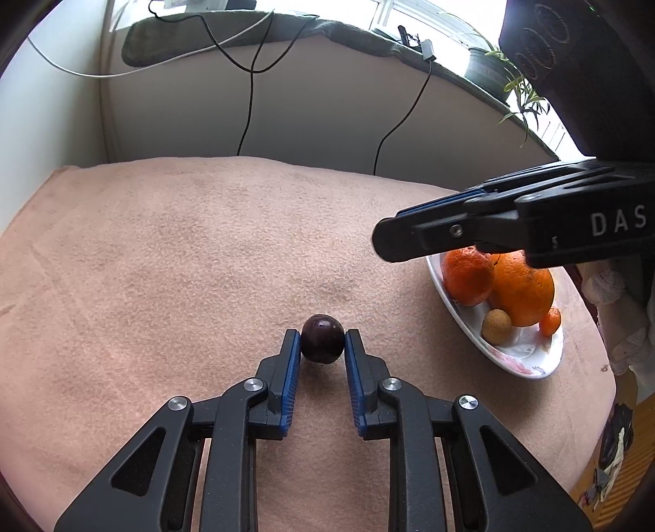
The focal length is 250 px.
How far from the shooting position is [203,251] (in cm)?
15.5

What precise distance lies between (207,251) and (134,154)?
350 mm

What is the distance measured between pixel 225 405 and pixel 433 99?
49.5cm

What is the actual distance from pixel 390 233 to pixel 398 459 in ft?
0.279

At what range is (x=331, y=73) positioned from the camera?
11.33 inches

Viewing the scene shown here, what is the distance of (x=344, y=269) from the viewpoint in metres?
0.175

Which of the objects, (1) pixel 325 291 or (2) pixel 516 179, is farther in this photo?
(1) pixel 325 291

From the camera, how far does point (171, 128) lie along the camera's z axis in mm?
298

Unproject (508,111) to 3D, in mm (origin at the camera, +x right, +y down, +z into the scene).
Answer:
(411, -356, 353)

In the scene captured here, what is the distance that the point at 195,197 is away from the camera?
18.8cm

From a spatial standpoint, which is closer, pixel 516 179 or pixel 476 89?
pixel 516 179

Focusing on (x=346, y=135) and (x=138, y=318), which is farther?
(x=346, y=135)

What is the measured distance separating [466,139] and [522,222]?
50.6 centimetres

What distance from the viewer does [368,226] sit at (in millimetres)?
216

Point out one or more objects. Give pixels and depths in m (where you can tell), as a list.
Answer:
- dark purple plum (322, 338): 0.112 m
- tan blanket (184, 266): 0.145 m
- small yellow-brown fruit (496, 326): 0.149 m
- potted plant (491, 66)
- plate (528, 360): 0.135 m
- small mandarin (551, 321)

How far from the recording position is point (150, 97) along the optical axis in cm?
24.7

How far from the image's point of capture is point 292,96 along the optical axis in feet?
1.009

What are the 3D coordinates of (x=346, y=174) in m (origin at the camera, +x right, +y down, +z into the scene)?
(0.028, -0.114, 0.277)
